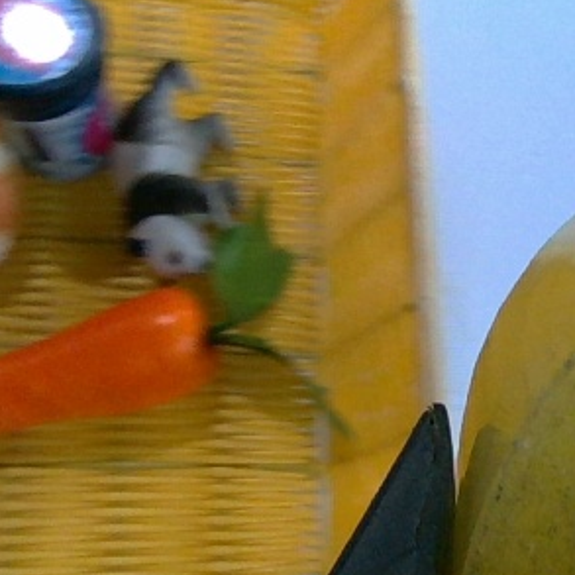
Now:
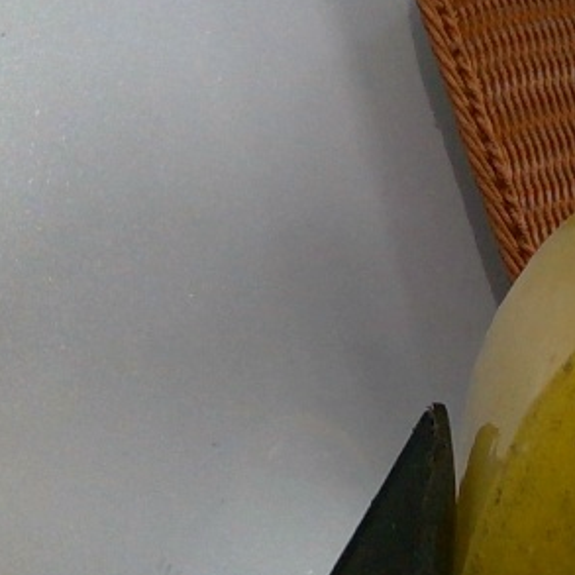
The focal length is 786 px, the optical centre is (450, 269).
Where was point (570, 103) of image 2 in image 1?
out of view
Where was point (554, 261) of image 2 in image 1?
moved
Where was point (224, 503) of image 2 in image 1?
out of view
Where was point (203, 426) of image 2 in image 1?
out of view
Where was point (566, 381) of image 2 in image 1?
moved
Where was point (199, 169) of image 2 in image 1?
out of view
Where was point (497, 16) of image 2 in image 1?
out of view
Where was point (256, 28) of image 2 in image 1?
out of view
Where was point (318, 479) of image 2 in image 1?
out of view
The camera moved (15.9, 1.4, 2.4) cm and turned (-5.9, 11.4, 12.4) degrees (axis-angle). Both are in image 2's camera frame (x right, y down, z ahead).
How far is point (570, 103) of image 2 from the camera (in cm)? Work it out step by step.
In image 1: out of view, so can't triangulate
Depth by eye: about 42.1 cm
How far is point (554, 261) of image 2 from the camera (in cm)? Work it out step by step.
In image 1: it moved, so can't triangulate
Depth by eye: about 9.9 cm
